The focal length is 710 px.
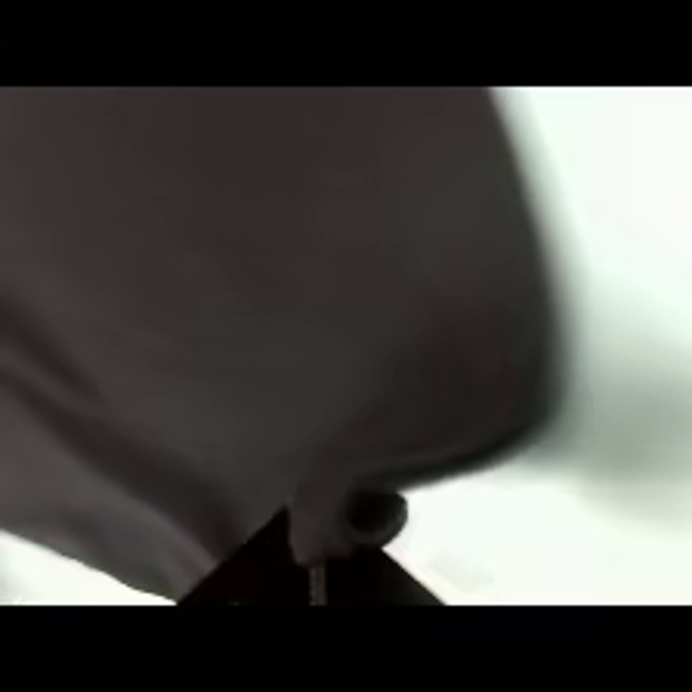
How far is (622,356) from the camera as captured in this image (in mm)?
125

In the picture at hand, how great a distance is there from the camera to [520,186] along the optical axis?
11.7 cm

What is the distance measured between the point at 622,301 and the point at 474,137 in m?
0.037

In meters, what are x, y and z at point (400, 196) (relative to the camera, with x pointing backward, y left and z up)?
(-0.130, -0.018, 0.035)

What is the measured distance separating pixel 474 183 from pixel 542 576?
9.9 cm

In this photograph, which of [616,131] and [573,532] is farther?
[573,532]

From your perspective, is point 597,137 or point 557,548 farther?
point 557,548

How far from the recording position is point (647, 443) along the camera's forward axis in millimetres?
132

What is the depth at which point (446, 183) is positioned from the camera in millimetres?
123

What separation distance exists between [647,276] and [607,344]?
0.050ft

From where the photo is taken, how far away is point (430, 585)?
200 mm

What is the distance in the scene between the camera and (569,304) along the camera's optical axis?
124 millimetres

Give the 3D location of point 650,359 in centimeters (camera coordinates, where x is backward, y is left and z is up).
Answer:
(-12.2, -6.0, 0.4)

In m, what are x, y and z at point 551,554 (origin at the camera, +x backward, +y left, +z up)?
(-0.164, -0.058, -0.039)

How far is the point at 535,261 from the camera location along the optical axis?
0.123m

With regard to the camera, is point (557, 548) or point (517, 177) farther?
point (557, 548)

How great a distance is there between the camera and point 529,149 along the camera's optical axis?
112 mm

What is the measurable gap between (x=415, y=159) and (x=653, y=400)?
0.197 feet

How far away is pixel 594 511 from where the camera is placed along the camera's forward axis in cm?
14.9

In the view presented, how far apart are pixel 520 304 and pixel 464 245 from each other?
0.049 feet
